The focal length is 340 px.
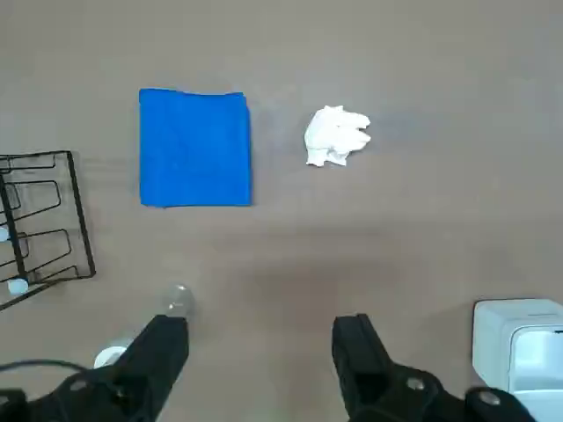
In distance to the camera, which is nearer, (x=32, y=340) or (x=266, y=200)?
(x=266, y=200)

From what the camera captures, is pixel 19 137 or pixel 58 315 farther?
pixel 58 315

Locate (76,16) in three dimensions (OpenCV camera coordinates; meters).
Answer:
(-0.339, -0.326, 0.553)

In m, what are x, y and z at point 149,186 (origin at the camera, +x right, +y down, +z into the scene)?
(-0.228, -0.047, 0.574)

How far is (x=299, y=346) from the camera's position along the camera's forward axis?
636 millimetres

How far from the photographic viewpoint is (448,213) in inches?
23.50

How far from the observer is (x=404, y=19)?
0.550 meters

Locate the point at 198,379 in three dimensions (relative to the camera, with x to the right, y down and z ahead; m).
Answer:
(-0.165, 0.316, 0.649)

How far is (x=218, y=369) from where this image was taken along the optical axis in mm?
645

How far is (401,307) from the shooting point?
62.3 cm

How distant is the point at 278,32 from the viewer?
55.4 cm

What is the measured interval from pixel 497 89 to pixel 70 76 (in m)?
0.717

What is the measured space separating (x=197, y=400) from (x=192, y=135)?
0.501m

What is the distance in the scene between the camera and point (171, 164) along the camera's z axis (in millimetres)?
568

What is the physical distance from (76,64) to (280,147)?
0.367 metres

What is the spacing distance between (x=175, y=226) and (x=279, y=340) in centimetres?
28.5

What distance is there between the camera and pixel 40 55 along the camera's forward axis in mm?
563

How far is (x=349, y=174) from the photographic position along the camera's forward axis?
588 millimetres

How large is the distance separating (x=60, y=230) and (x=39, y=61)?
0.288m

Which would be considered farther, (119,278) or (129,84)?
(119,278)

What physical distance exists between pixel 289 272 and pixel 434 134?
1.132 feet
